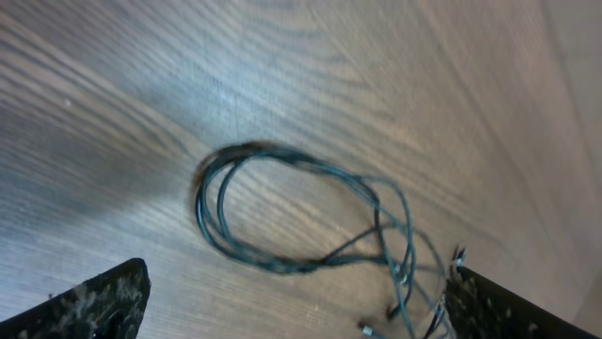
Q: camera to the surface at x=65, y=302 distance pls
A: 65 millimetres from the camera.
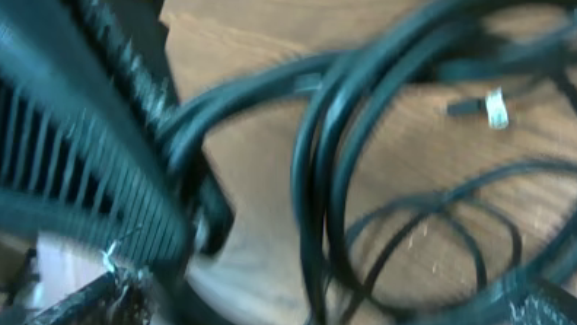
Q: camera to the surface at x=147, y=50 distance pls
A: 113 millimetres from the camera.
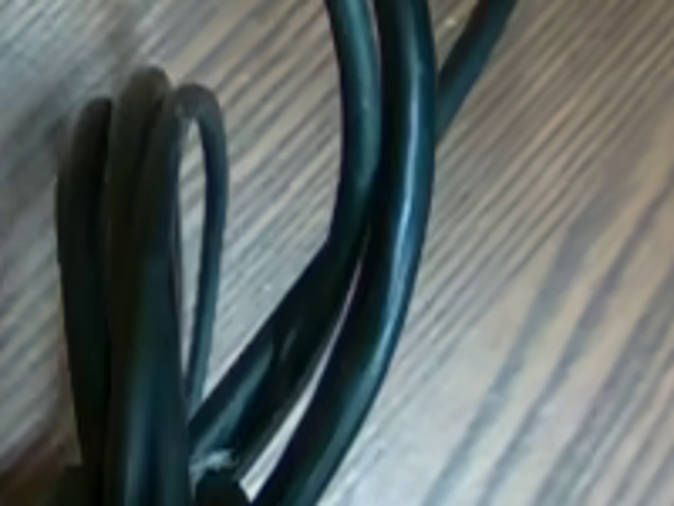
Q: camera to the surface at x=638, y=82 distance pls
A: 225 millimetres from the camera.
